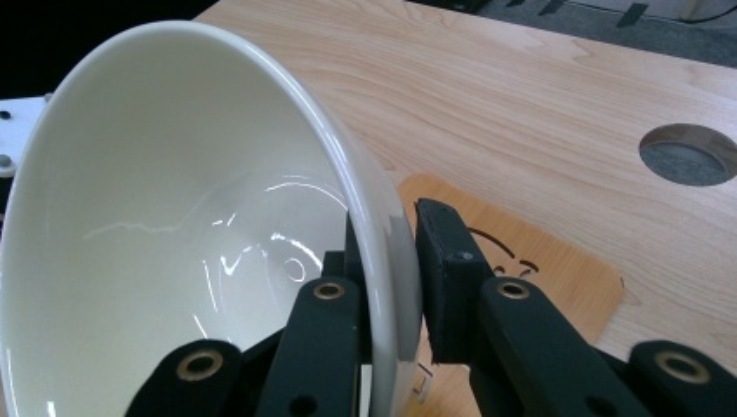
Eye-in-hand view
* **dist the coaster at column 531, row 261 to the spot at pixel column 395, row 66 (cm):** 21.4
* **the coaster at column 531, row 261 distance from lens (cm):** 20.6
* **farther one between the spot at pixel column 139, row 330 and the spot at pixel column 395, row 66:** spot at pixel column 395, row 66
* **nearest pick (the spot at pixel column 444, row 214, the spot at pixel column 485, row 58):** spot at pixel column 444, row 214
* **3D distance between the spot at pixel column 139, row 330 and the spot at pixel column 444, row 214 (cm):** 15.1
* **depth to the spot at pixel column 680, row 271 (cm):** 18.9
